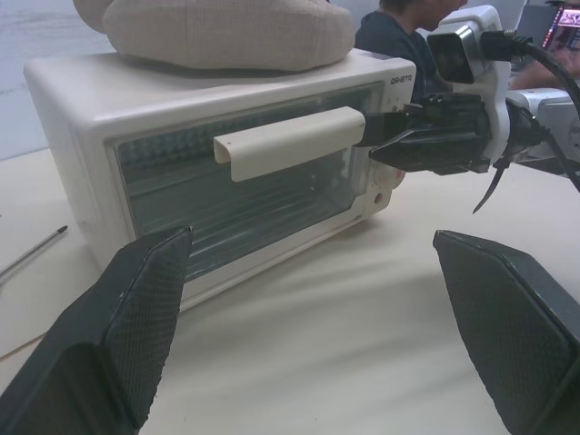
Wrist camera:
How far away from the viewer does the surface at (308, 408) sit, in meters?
About 0.247 meters from the camera.
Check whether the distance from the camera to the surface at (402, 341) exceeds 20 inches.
No.
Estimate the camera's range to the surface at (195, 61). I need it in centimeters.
Estimated at 25.6 centimeters.
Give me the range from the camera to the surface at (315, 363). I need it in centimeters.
Its depth is about 27.7 centimeters.
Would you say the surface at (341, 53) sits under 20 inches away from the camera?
Yes.
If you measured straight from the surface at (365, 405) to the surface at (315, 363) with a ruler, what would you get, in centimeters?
4.7 centimeters
